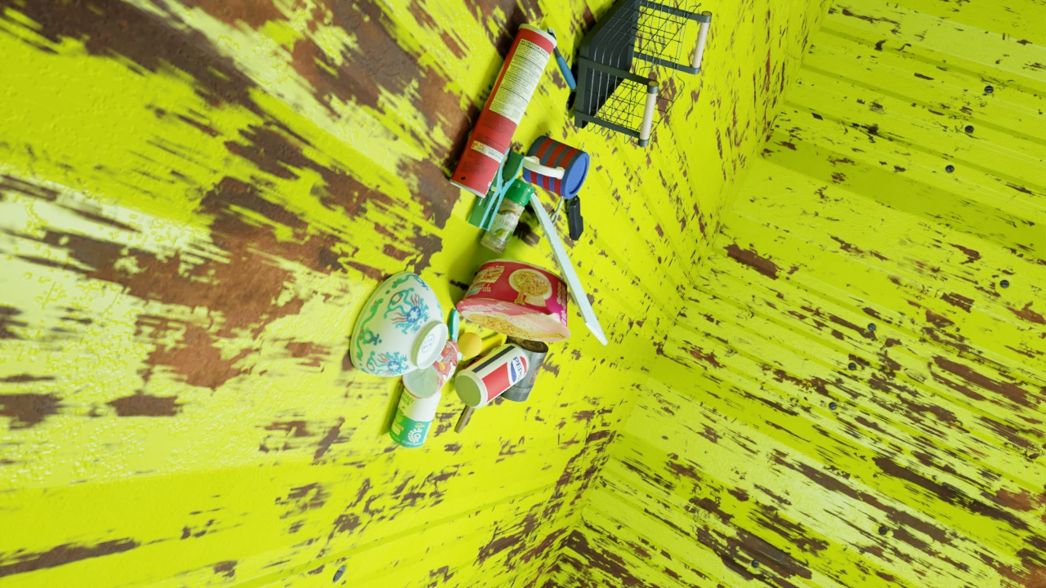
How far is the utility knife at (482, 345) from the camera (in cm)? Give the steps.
Edge pixels: (461, 358), (506, 335)
Real size across the view ≈ 8.7 cm
Size in the image = √((506 - 461)² + (358 - 335)²) = 51 px
Focal length ≈ 750 px
Distance from the camera = focal length × real size / size in the image = 750 × 8.7 / 51 = 127.9 cm
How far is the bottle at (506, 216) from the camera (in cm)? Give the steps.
Edge pixels: (525, 182), (489, 249)
Real size across the view ≈ 11.2 cm
Size in the image = √((525 - 489)² + (249 - 182)²) = 76 px
Distance from the camera = focal length × real size / size in the image = 750 × 11.2 / 76 = 110.5 cm
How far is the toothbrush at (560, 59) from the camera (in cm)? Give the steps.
Edge pixels: (548, 28), (575, 90)
Real size across the view ≈ 9.8 cm
Size in the image = √((575 - 548)² + (90 - 28)²) = 68 px
Distance from the camera = focal length × real size / size in the image = 750 × 9.8 / 68 = 108.1 cm
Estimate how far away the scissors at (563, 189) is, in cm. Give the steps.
Edge pixels: (580, 149), (571, 239)
Real size across the view ≈ 15.8 cm
Size in the image = √((580 - 571)² + (239 - 149)²) = 90 px
Distance from the camera = focal length × real size / size in the image = 750 × 15.8 / 90 = 131.7 cm
